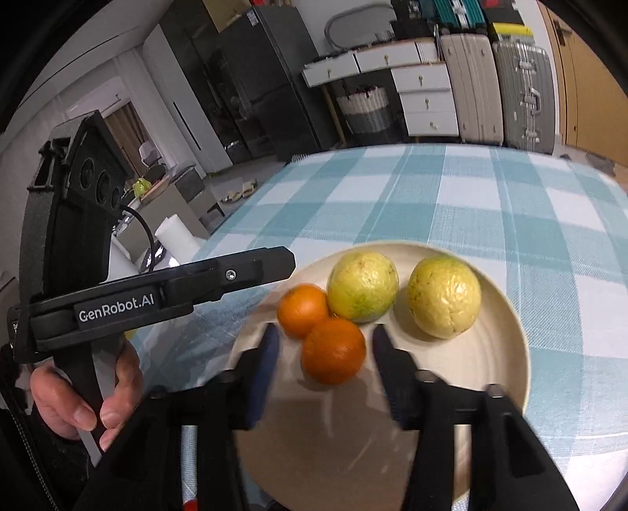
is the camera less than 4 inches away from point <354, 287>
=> no
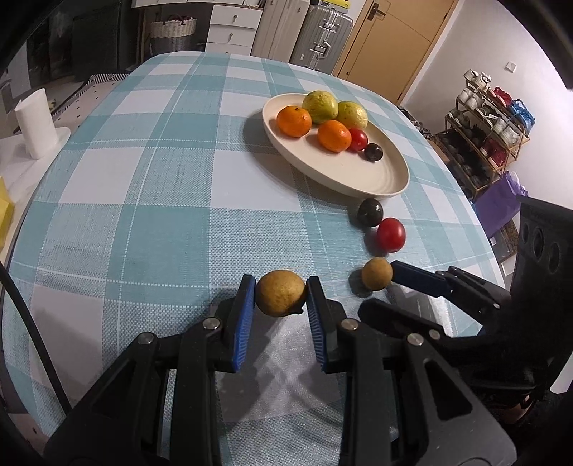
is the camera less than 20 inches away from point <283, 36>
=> no
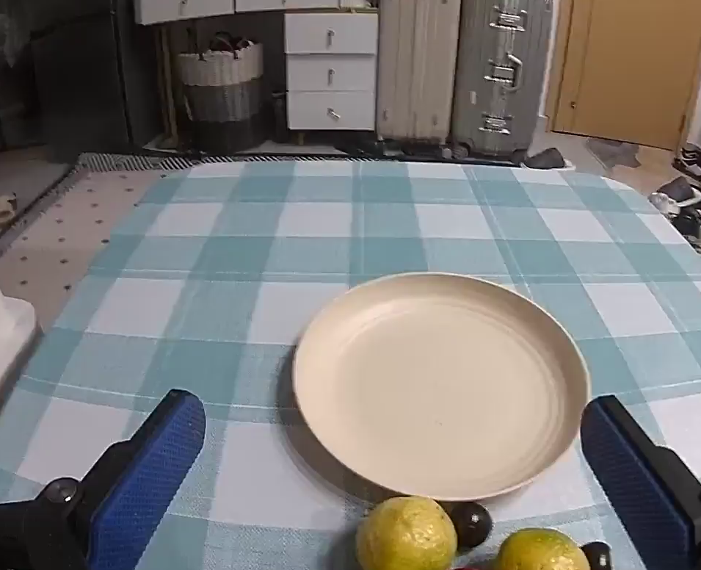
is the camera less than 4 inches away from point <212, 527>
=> no
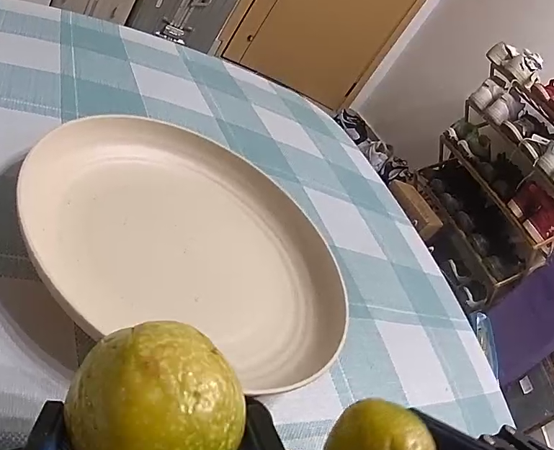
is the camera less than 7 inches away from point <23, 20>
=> no
